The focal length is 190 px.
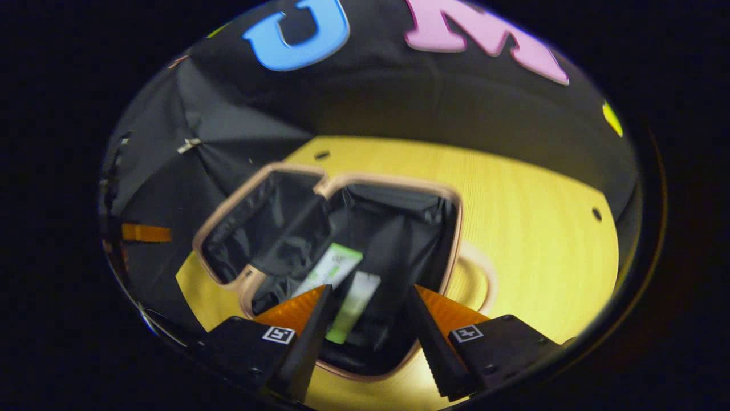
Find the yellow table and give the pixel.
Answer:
(542,239)

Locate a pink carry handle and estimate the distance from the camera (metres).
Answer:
[489,272], 0.176 metres

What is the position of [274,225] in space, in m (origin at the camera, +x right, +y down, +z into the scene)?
(-0.160, 0.029, 0.285)

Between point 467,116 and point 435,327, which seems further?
point 467,116

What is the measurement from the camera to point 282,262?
236 mm

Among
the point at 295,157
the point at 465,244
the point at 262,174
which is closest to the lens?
the point at 465,244

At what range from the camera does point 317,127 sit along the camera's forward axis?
563mm

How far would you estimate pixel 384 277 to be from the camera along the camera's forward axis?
0.770ft

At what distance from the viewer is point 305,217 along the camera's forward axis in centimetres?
26.8

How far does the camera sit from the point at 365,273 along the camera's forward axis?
0.244 meters

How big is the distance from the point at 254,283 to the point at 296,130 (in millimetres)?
623

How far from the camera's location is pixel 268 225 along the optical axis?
29.1 cm

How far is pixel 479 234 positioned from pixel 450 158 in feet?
0.828

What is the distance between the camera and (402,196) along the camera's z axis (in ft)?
0.953

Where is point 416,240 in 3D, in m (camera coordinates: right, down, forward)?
(0.077, 0.052, 0.267)

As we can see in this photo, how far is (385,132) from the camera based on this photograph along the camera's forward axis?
1.623 feet

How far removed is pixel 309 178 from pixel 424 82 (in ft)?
1.131

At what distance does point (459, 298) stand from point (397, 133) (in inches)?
19.19

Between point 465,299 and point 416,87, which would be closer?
point 465,299
